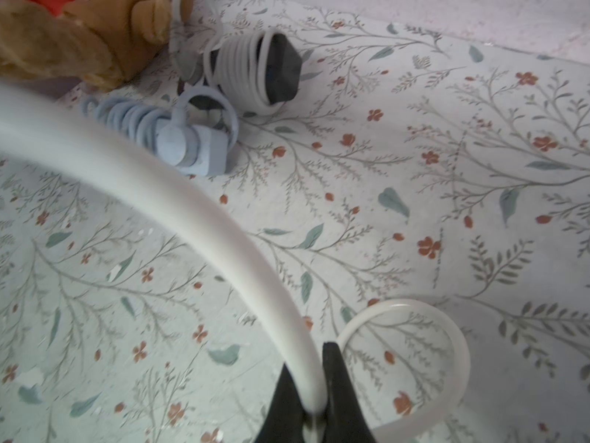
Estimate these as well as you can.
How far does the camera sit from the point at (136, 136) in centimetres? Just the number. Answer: 25.9
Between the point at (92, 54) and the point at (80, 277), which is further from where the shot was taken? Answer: point at (92, 54)
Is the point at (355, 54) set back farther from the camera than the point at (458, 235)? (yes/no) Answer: Yes
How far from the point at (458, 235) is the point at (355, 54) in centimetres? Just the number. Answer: 24.4
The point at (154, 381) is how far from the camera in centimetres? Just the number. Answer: 20.6
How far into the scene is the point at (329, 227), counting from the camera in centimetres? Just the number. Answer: 21.7
